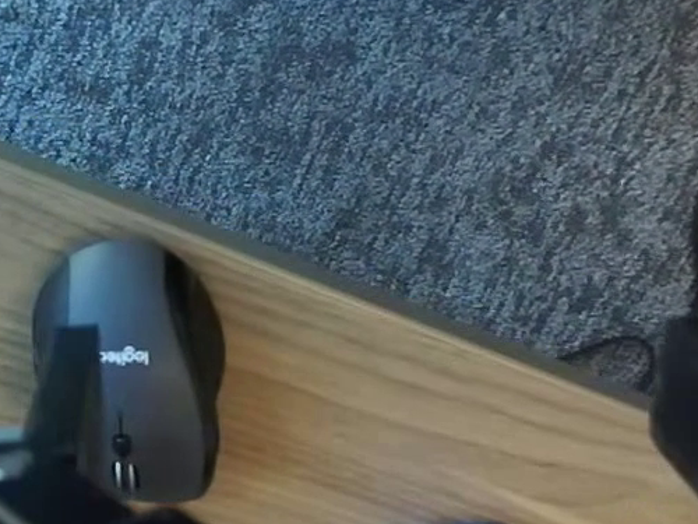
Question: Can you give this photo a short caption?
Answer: Mouse on a wooden surface

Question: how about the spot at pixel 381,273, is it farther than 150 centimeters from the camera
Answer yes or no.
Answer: No

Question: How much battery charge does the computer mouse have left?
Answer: I can't tell the battery level from a photo.

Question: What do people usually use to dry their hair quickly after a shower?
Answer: A hair dryer

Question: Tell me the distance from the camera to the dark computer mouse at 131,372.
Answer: 33.3 centimeters

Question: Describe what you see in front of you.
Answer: A dark Logitech computer mouse sits on a wood-grain surface, with bluish-grey carpet beyond its edge and dark blurry shapes at the sides of the view.

